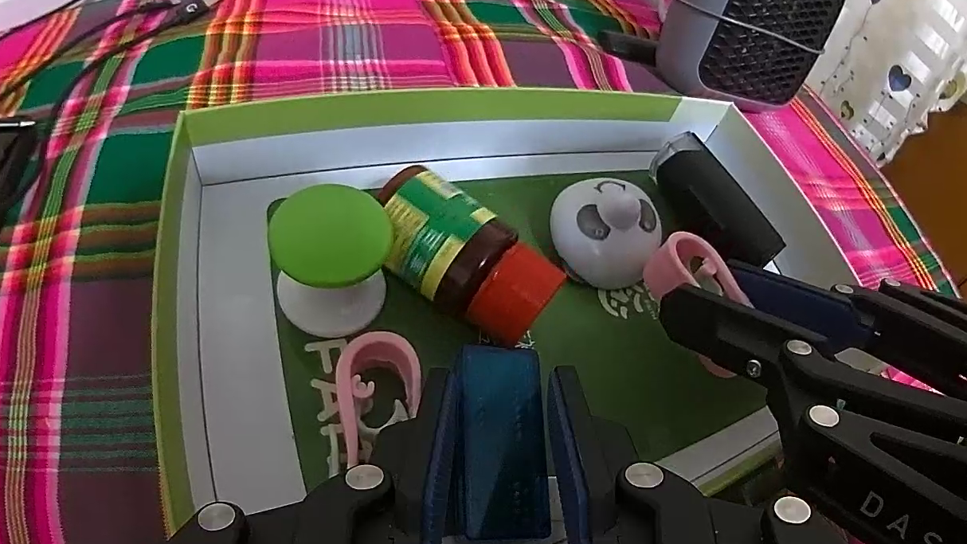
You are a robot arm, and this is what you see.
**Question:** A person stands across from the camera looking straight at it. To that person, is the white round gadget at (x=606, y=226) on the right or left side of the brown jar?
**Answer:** Left

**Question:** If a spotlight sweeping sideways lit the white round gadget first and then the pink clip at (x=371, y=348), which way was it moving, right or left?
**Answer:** Left

